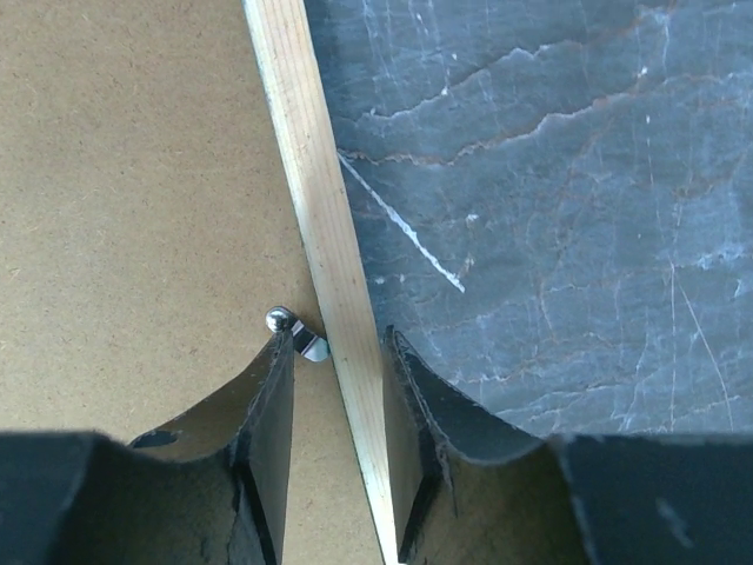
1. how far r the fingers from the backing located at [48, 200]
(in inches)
It measures 3.6 inches.
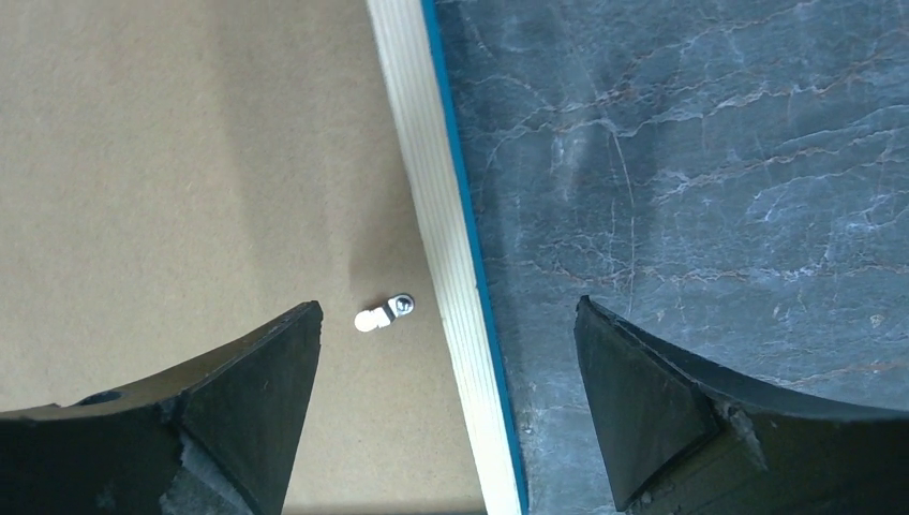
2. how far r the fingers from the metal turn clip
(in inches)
It measures 1.3 inches.
